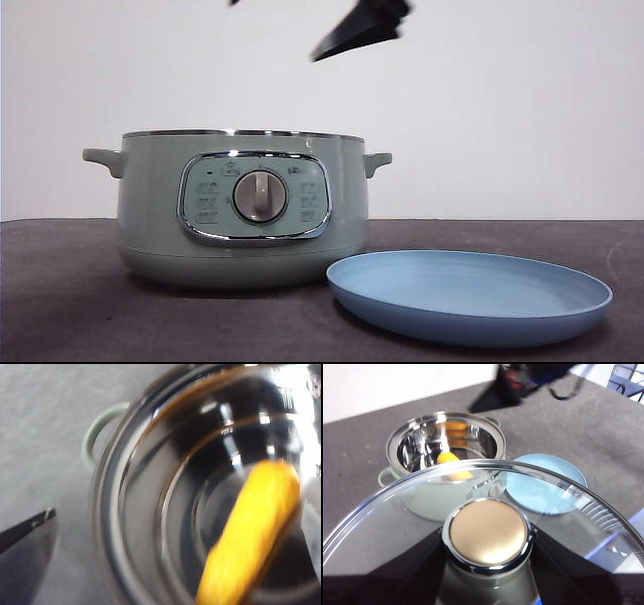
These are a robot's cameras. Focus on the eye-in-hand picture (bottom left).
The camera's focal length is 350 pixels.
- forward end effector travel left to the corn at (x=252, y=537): 0.105 meters
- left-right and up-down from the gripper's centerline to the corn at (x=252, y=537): right 0.051 meters, down 0.082 meters
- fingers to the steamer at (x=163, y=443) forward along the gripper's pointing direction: 0.171 meters
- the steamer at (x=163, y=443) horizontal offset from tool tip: left 0.017 meters
